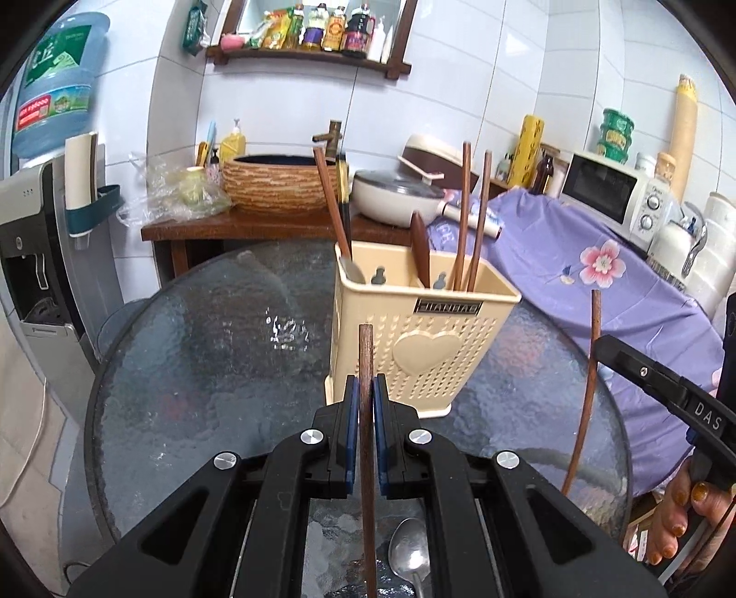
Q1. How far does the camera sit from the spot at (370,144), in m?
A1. roughly 0.991 m

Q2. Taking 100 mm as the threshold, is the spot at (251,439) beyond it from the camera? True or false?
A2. true

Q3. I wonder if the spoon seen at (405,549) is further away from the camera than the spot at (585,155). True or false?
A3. false

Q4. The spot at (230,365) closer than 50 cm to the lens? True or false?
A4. true

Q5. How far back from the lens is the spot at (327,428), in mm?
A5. roughly 87 mm

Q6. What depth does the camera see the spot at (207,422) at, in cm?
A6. roughly 22.5 cm

